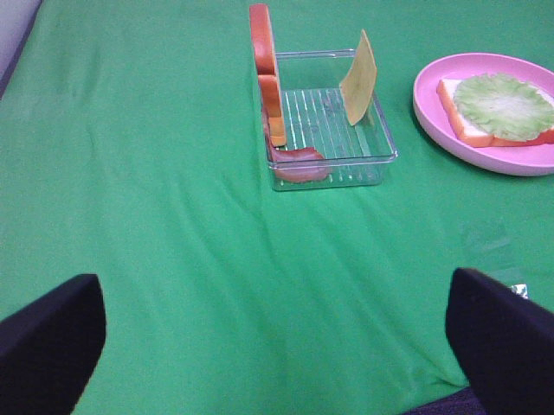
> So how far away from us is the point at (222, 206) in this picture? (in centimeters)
about 44.5cm
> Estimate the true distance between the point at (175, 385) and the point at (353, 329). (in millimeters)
about 151mm
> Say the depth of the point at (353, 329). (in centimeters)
about 36.4cm
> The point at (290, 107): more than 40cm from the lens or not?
yes
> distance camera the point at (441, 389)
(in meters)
about 0.337m
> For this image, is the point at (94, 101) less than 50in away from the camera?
yes
